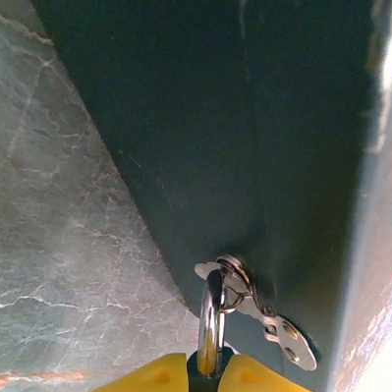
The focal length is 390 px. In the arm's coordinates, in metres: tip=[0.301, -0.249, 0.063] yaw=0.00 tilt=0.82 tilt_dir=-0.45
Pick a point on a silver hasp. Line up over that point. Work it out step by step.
Silver hasp: pixel (265, 319)
Where the gripper would land: (85, 266)
Error right in the picture: about 0.024 m
Error up in the picture: about 0.001 m
Picture right, in the arm's axes = (cos(yaw), sin(yaw)) = (cos(0.00), sin(0.00)) = (1.000, 0.000)
Picture up, in the arm's axes = (-sin(yaw), cos(yaw)) = (0.000, 1.000)
Move = error right * picture right + error up * picture up = 0.024 * (1.000, 0.000) + 0.001 * (0.000, 1.000) = (0.024, 0.001) m
New position = tip + move = (0.301, -0.249) + (0.024, 0.001) = (0.325, -0.248) m
Distance to move = sqrt(0.024^2 + 0.001^2) = 0.024 m
Lined up to begin with (within 0.02 m)? 0.024 >= 0.02, so no
